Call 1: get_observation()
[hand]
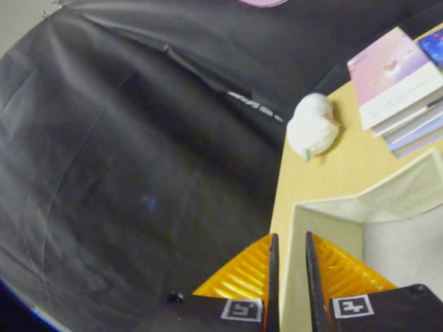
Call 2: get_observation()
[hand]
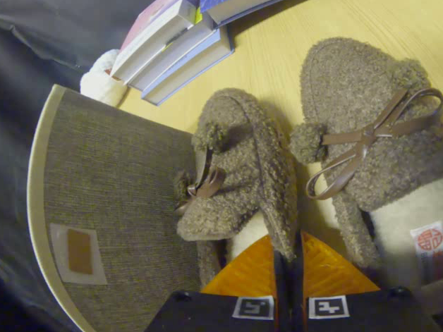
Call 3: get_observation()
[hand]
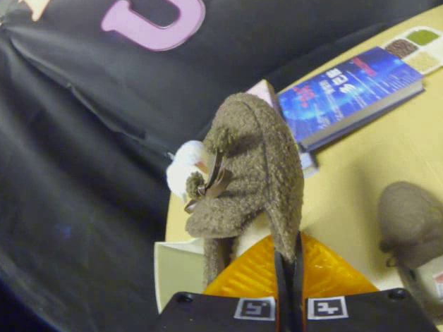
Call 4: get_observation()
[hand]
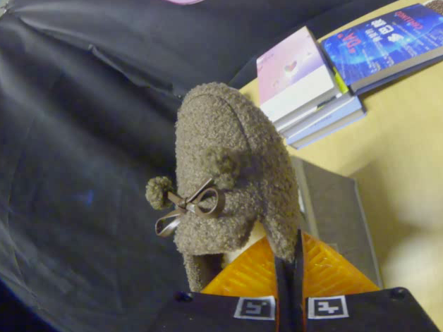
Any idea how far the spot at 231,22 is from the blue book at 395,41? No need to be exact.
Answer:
~557 mm
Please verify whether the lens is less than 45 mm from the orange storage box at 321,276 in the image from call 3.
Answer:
Nope
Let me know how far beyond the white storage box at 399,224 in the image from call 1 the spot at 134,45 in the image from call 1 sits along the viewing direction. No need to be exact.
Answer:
~509 mm
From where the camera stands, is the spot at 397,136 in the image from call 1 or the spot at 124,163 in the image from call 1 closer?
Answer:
The spot at 397,136 in the image from call 1
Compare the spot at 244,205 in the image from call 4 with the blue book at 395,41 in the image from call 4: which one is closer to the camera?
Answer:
The spot at 244,205 in the image from call 4
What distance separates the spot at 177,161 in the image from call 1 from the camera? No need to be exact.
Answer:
~761 mm
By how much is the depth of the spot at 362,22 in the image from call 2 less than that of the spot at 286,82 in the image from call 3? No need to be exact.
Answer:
597 mm
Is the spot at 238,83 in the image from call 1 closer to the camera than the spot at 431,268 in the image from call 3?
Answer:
Nope
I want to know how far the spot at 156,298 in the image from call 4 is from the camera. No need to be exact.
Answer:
~728 mm
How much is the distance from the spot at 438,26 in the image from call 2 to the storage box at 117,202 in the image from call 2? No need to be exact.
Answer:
~345 mm
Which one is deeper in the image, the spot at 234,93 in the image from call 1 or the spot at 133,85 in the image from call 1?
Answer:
The spot at 234,93 in the image from call 1
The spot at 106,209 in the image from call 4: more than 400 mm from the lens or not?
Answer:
Yep
